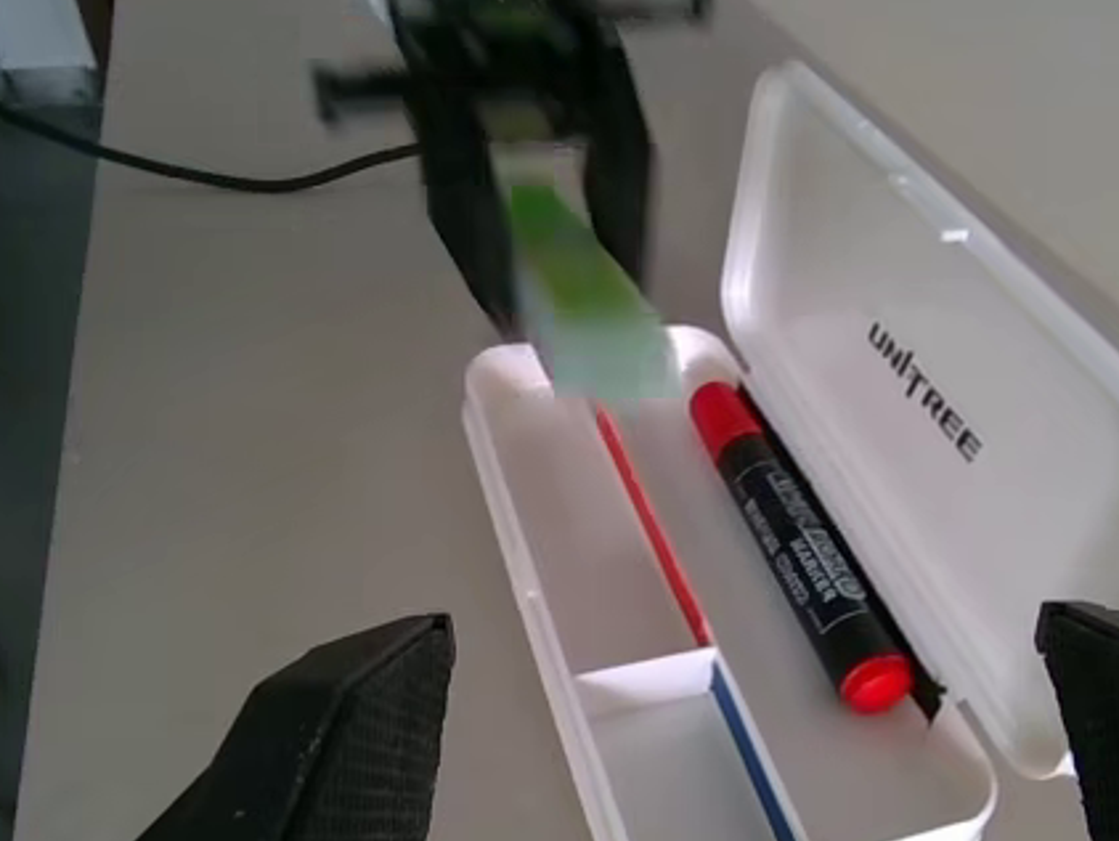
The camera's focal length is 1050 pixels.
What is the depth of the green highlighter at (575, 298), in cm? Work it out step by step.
Actual size ≈ 2.6 cm
Endpoints: (522, 325), (624, 274)
Size in pixels = √((624 − 522)² + (325 − 274)²) = 114 px
Distance = focal length × actual size / size in pixels = 1050 × 2.6 / 114 = 23.9 cm
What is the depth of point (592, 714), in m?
0.256
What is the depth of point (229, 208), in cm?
41.5
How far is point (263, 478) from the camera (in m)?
0.308
